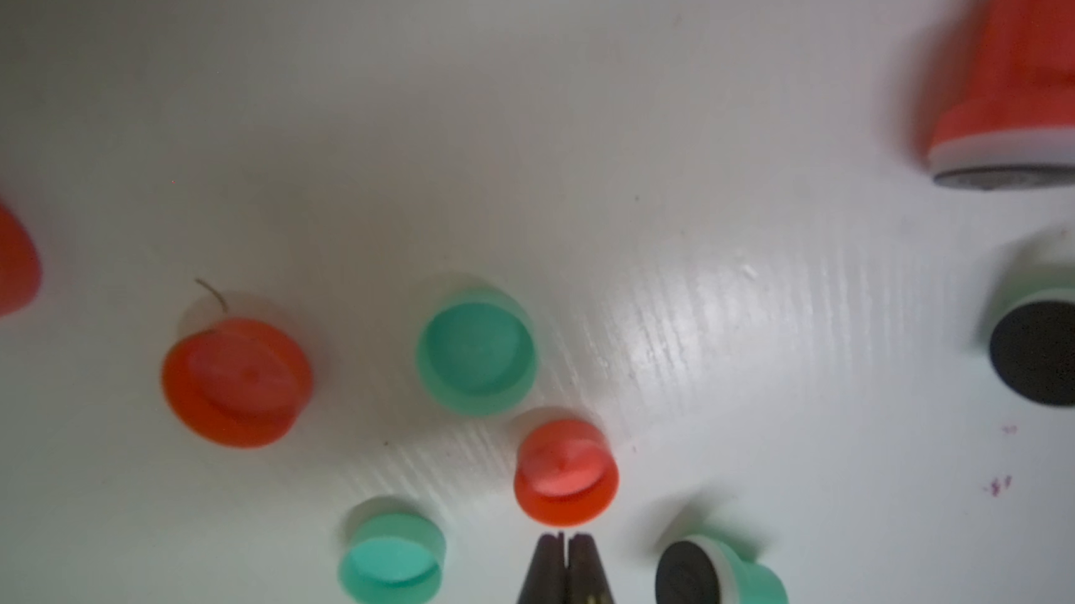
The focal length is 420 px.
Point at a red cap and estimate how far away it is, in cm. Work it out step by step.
Position in the image: (236, 370)
Edge pixels: (200, 434), (271, 326)
Apparent size = √((271 − 200)² + (434 − 326)²) = 129 px
Physical size ≈ 2.8 cm
Depth = focal length × physical size ÷ apparent size = 420 × 2.8 ÷ 129 = 9.1 cm
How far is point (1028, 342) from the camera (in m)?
0.099
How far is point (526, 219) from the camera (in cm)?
8.9
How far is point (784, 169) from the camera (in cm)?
8.9
